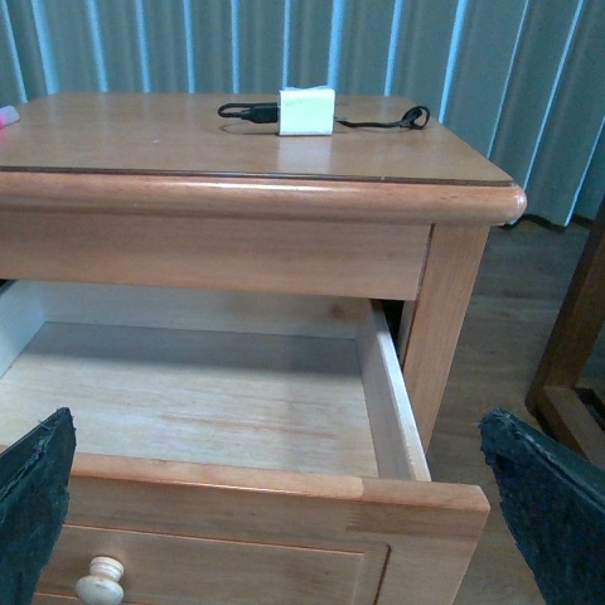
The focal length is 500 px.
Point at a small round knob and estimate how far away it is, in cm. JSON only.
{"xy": [93, 586], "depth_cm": 26.2}
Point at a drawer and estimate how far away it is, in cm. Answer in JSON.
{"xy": [275, 516], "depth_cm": 24.1}
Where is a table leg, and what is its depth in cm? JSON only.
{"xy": [458, 245], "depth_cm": 35.1}
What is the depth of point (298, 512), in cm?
23.8
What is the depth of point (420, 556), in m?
0.245
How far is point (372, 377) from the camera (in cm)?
41.6
